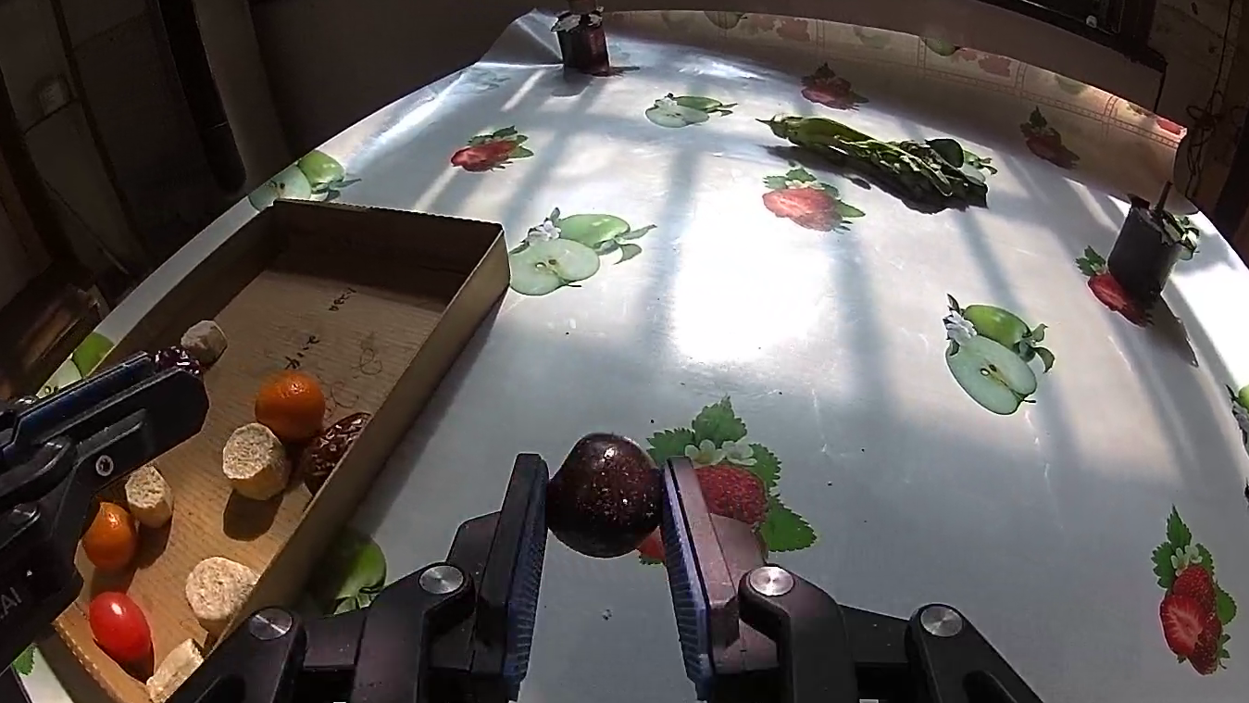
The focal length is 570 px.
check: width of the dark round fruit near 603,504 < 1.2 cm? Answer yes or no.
No

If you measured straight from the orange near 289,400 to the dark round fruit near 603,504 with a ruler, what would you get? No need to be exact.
18 cm

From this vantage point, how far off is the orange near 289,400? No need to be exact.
23 cm

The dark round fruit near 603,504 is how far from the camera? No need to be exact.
11 cm

